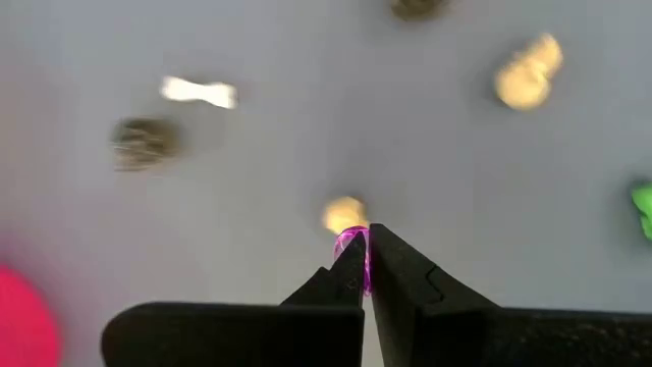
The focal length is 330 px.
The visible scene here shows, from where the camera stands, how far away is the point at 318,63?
129mm

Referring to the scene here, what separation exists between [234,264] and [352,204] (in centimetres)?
6.7

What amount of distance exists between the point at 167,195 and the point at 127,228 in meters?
0.029

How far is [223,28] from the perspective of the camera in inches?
5.06

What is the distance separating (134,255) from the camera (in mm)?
163

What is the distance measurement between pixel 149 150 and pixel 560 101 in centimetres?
16.5

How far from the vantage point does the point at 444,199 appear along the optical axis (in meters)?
0.140

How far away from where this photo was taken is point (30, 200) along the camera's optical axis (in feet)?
0.522

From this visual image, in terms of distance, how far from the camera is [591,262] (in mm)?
142

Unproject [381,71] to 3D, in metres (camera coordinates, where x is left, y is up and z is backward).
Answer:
(-0.020, 0.045, -0.128)

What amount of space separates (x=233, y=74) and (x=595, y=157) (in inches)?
5.84

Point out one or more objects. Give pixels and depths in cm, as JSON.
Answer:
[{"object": "tiny purple trinket", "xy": [351, 245], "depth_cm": 8.9}]

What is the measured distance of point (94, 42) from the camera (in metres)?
0.135

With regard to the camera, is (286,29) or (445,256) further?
(445,256)

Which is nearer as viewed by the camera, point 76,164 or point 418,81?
point 418,81

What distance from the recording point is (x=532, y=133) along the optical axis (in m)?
0.129

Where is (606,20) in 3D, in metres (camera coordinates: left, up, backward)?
(-0.099, 0.059, -0.116)
